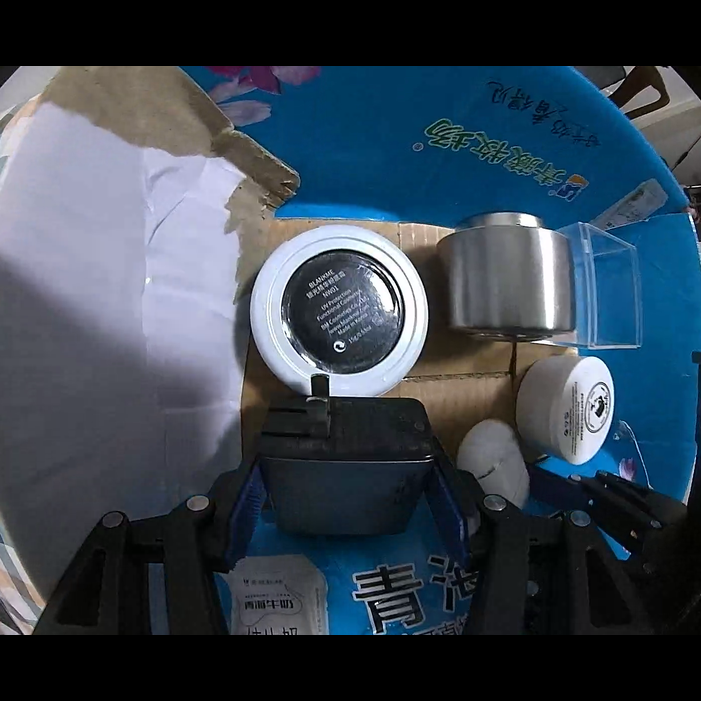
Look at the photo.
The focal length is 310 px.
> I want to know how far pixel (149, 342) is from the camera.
around 8.2 cm
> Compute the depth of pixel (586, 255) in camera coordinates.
around 10.2 cm
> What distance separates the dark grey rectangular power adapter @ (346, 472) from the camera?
around 9.0 cm
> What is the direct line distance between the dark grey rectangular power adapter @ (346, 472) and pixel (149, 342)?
around 7.5 cm
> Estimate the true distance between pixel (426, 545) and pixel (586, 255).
around 14.9 cm
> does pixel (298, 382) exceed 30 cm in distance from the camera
no
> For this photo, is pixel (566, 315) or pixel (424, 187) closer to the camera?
pixel (566, 315)
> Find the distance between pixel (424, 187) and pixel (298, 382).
around 10.1 cm
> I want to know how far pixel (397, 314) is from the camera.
around 11.2 cm
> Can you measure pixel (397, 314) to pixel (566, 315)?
around 6.9 cm
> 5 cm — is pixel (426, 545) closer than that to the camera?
no
